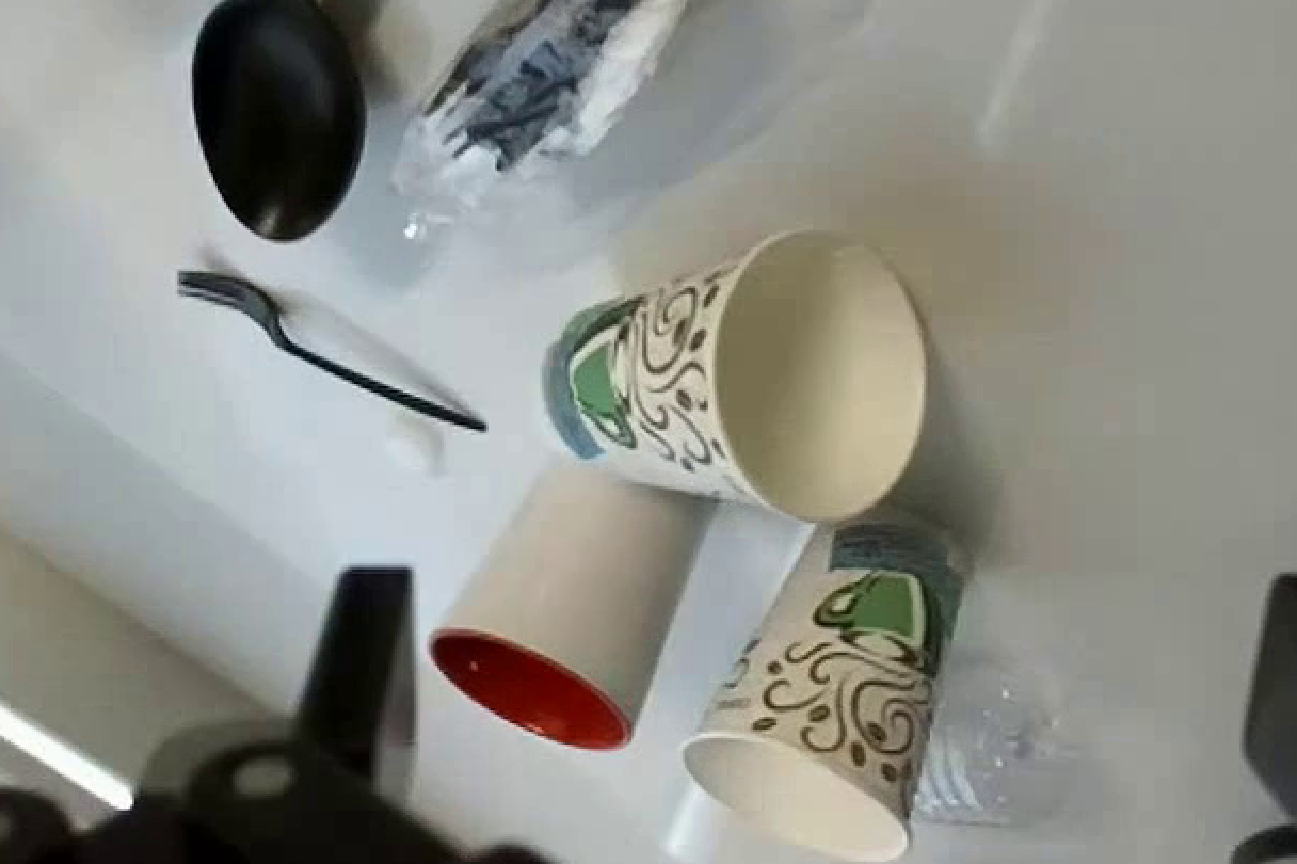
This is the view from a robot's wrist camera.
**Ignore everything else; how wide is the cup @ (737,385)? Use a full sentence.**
The physical width of the cup @ (737,385) comes out to 7.7 cm.

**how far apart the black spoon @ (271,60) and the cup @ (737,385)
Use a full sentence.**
The direct distance between the black spoon @ (271,60) and the cup @ (737,385) works out to 18.2 cm.

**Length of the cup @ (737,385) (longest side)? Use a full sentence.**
The span of the cup @ (737,385) along its longest direction is 11.7 cm.

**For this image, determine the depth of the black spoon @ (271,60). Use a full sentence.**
Relative to the camera, the black spoon @ (271,60) sits at a depth of 49.9 cm.

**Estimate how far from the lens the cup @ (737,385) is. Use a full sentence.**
Relative to the camera, the cup @ (737,385) sits at a depth of 45.8 cm.

